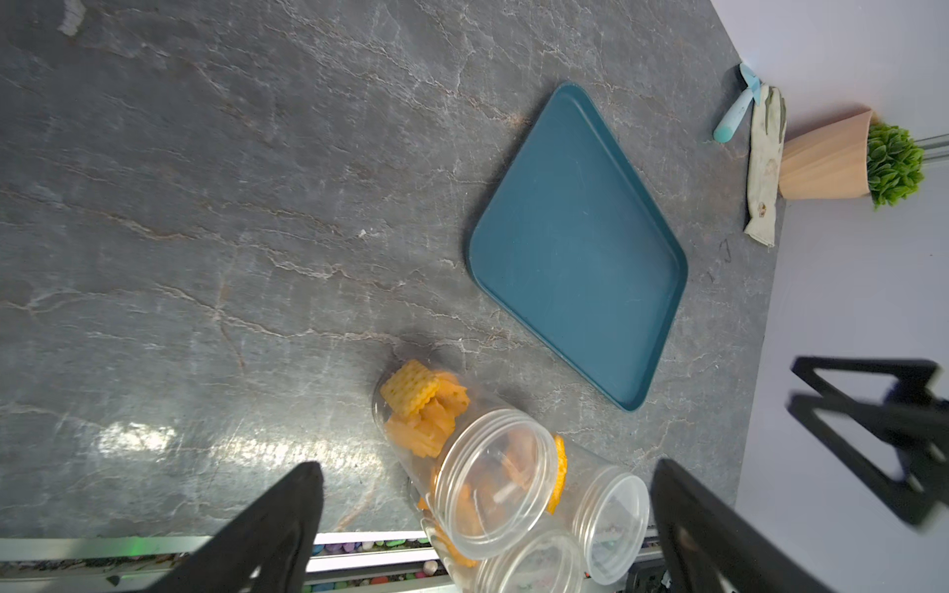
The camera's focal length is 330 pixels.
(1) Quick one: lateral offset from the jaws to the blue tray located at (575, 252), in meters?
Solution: right: 0.100
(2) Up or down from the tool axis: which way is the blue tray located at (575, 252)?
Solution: down
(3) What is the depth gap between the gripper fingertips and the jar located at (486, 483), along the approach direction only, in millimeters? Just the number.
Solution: 35
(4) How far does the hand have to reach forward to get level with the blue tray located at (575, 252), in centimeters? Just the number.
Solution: 26.2
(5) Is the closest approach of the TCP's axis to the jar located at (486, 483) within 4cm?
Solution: no
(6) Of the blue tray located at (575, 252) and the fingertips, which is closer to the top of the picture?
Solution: the blue tray located at (575, 252)
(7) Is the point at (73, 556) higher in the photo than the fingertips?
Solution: no
